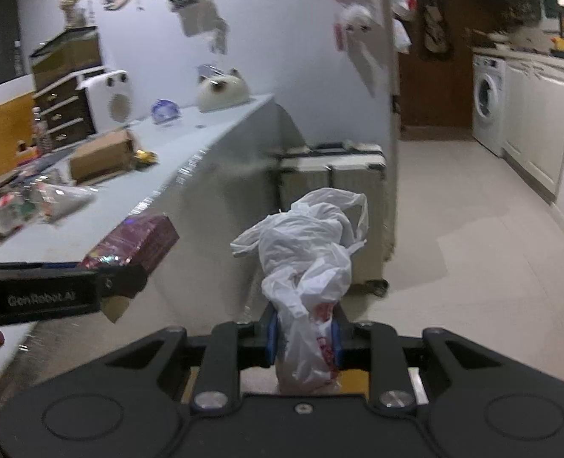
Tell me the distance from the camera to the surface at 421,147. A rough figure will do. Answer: It's about 248 centimeters away.
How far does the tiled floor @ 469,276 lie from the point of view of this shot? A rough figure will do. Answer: Approximately 114 centimeters.
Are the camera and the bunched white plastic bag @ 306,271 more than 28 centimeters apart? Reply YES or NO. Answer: NO
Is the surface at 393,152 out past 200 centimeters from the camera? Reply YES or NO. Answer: NO
